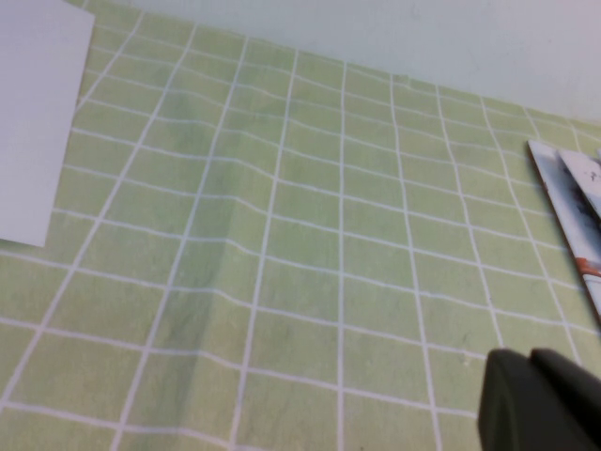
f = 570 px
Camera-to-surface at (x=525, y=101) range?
23.3 inches.
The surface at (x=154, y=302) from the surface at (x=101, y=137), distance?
5.4 inches.
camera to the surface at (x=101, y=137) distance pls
14.3 inches.
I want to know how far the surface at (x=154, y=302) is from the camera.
11.2 inches.
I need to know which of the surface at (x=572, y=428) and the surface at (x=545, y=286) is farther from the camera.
The surface at (x=545, y=286).
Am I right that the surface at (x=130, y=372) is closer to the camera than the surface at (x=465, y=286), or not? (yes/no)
Yes.
